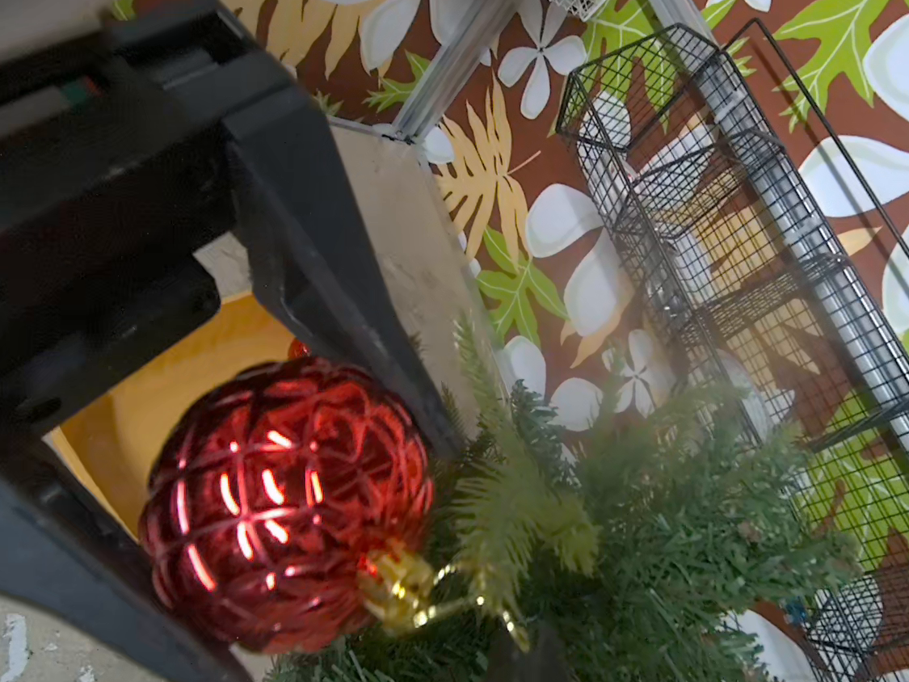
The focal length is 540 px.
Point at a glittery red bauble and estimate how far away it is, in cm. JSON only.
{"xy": [291, 486], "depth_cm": 9.5}
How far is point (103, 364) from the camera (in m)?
0.128
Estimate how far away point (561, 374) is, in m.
0.705
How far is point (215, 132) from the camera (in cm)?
10.3
